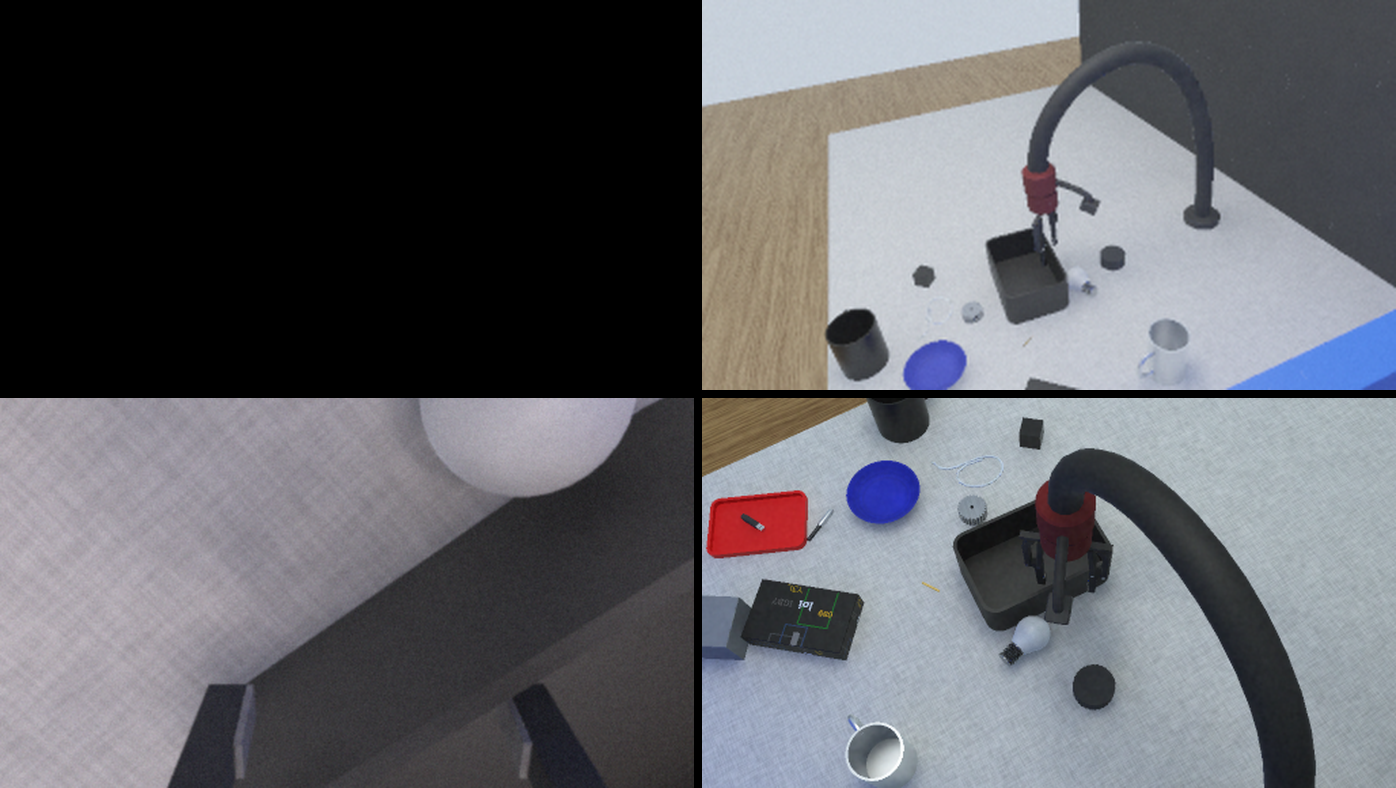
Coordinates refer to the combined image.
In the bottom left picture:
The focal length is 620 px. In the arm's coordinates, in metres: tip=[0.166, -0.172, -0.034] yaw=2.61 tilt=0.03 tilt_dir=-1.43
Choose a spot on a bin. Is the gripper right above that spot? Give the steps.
Bin: at (641, 703)
Spot straight below the gripper: (370, 610)
Error right in the picture ≈ 0.091 m
Error up in the picture ≈ -0.031 m
Picture right, in the arm's axes = (cos(yaw), sin(yaw)) = (cos(2.61), sin(2.61)) = (-0.862, 0.507)
Picture up, in the arm's axes = (-sin(yaw), cos(yaw)) = (-0.507, -0.862)
Move = error right · picture right + error up · picture up = 0.091 · (-0.862, 0.507) + (-0.031) · (-0.507, -0.862) = (-0.063, 0.073) m
Goal = tip + move = (0.166, -0.172) + (-0.063, 0.073) = (0.103, -0.099) m
Length of the move = √((-0.063)² + 0.073²) = 0.096 m
Lined up (within 0.02 m)? 0.096 ≥ 0.02, so no
